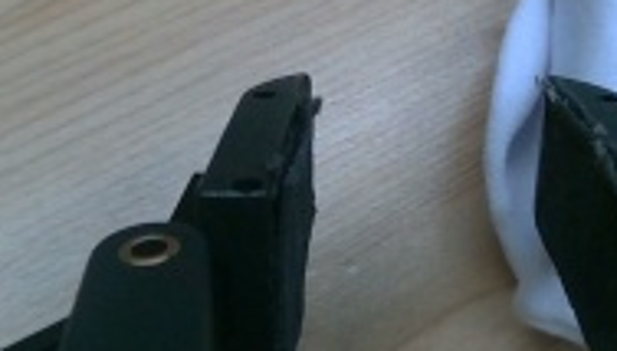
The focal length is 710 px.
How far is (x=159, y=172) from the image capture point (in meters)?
0.13

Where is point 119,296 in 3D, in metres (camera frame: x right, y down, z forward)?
(-0.017, 0.011, 0.066)

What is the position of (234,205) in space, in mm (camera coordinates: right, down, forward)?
(-7, 3, 75)

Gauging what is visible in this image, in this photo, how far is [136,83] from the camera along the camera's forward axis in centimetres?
13.9

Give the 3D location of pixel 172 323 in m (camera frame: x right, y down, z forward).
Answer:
(-0.011, 0.012, 0.063)

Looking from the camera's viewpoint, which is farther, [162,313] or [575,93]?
[575,93]

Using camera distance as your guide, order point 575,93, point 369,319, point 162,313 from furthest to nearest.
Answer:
point 369,319, point 575,93, point 162,313

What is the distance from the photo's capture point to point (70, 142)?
13.3 centimetres

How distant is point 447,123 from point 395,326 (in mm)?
42

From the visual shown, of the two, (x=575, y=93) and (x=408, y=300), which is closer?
(x=575, y=93)

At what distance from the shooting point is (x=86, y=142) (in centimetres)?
13.3

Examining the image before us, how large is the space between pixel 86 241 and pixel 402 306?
55 mm

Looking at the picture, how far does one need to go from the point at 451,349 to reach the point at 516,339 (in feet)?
0.04

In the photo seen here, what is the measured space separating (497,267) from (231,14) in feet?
0.24

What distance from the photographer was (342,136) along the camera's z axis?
0.14 metres

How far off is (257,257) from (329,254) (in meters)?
0.05

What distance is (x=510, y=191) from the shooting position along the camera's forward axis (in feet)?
0.35

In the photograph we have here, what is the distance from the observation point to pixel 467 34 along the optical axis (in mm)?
152

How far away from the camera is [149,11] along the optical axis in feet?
0.48

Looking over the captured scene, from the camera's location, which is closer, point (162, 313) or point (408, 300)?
point (162, 313)

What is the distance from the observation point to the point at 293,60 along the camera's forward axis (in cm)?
14.5

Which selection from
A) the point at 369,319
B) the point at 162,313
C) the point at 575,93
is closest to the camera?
the point at 162,313
